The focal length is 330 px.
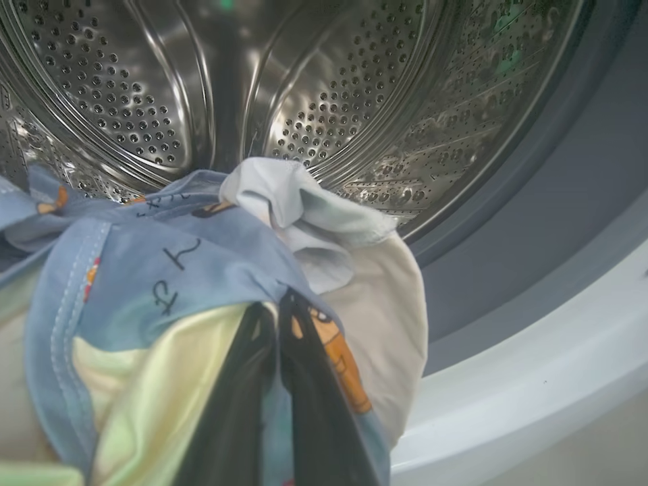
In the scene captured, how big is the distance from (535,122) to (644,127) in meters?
0.055

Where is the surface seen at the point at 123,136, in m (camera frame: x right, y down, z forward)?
(-0.259, -0.138, 0.397)

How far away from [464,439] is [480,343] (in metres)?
0.082

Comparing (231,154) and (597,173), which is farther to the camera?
(231,154)

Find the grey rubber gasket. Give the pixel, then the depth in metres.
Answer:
(528, 237), 0.170 metres

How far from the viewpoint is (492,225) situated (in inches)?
7.49

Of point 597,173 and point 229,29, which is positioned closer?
point 597,173

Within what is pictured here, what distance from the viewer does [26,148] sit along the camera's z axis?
299 mm

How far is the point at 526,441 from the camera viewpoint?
21.3 centimetres

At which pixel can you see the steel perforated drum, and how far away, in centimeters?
[124,102], 37.6 centimeters

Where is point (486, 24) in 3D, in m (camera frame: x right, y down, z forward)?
(0.165, -0.223, 0.346)

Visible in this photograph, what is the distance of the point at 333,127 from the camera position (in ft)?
1.489

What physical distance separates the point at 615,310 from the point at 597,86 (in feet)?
0.346

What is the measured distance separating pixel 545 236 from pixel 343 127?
34.1 cm

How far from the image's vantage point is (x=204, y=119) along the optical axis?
0.399 m

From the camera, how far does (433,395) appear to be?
0.183 meters

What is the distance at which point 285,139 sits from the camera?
444mm

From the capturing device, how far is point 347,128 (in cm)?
46.0

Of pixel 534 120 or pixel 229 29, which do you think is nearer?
pixel 534 120
